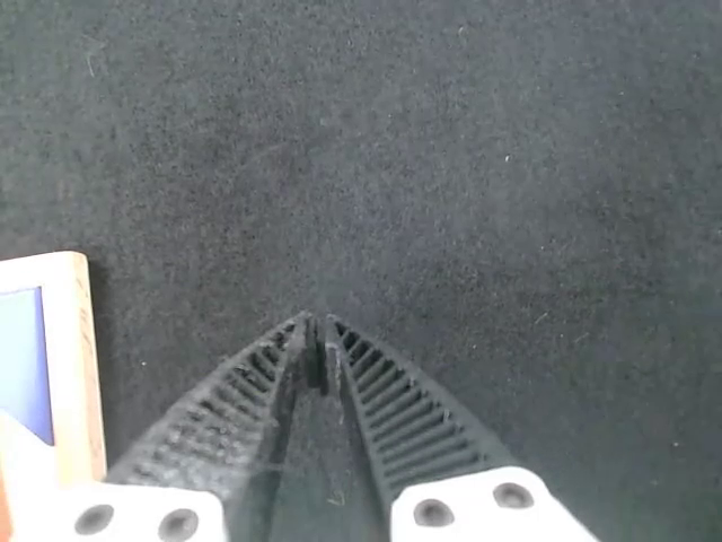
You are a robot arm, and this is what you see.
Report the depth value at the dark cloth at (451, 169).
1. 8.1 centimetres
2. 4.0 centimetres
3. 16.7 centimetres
3
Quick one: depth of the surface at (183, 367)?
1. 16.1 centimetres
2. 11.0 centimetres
1
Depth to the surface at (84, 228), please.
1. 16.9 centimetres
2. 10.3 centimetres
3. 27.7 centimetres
1
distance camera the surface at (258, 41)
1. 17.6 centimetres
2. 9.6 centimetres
1
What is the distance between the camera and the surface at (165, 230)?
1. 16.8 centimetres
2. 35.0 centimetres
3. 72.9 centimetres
1
